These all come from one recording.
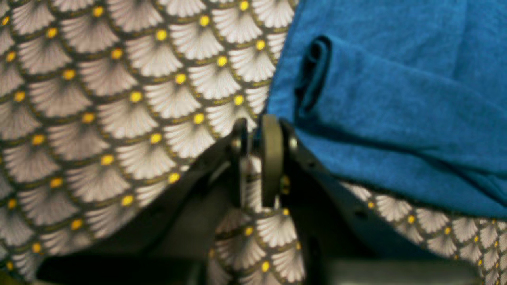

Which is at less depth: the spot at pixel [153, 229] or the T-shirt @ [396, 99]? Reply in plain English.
The spot at pixel [153, 229].

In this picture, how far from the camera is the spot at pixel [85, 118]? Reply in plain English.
Maybe 12.4 centimetres.

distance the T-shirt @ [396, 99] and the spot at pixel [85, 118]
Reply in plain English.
About 20.2 centimetres apart.

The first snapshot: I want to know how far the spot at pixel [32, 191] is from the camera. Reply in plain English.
It's about 11.9 centimetres away.

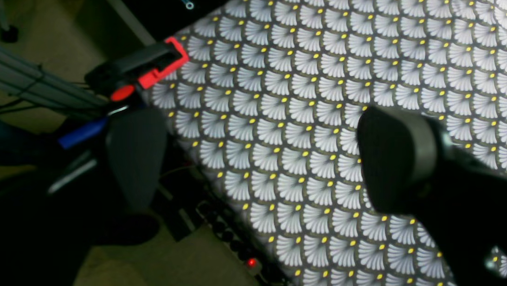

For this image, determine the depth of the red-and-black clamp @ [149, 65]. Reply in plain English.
Close to 24.8 centimetres.

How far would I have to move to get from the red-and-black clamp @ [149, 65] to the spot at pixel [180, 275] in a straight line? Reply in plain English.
I get 98.2 centimetres.

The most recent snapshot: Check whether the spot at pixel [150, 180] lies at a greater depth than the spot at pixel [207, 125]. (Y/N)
N

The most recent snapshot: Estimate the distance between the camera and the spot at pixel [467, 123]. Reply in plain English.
It's roughly 25.8 centimetres from the lens.

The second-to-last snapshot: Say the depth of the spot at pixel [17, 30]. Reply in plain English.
Around 11.8 centimetres.

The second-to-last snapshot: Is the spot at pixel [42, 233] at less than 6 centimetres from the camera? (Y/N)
N

